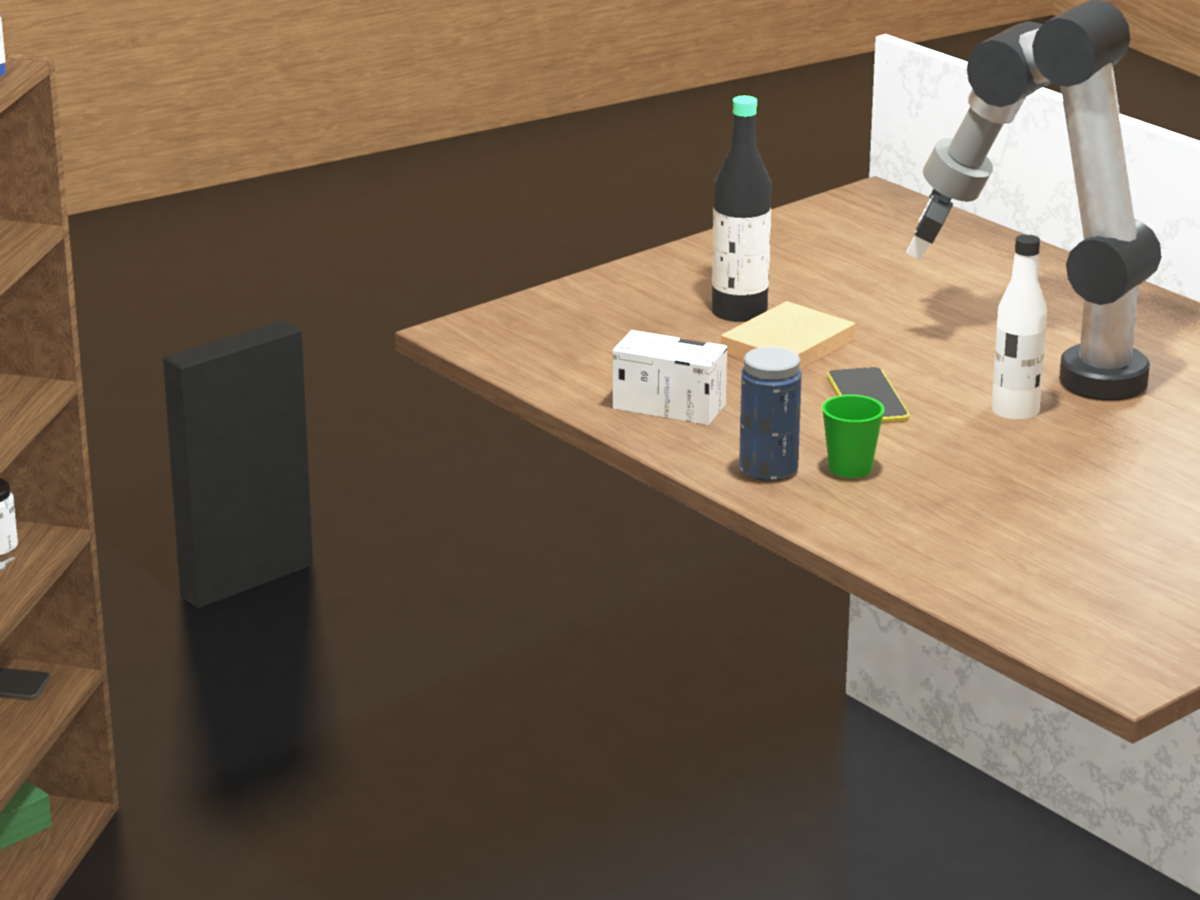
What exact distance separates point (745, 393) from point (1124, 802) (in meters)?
1.262

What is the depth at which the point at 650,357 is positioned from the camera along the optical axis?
358.5 centimetres

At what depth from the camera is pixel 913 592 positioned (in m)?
3.215

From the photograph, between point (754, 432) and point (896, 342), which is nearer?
point (754, 432)

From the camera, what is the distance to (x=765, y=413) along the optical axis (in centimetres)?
341.2

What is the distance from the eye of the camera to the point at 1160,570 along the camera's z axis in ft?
10.700

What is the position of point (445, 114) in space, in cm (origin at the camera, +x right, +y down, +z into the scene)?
(-38.1, -82.8, 711.9)

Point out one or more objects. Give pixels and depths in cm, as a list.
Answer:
- cup (851, 433): 343.1 cm
- phone (870, 388): 367.3 cm

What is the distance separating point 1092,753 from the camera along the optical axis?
4.367 metres

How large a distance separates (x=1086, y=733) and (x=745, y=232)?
1.051 m

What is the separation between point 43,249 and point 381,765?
1076mm

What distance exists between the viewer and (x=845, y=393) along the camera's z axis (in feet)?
12.005

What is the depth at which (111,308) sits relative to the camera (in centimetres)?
620.4

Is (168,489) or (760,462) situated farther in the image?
(168,489)

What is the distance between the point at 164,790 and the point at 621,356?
1.333 metres

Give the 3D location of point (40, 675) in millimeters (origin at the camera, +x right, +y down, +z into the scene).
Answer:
(-837, 337, 4318)

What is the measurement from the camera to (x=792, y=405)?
3.417 m
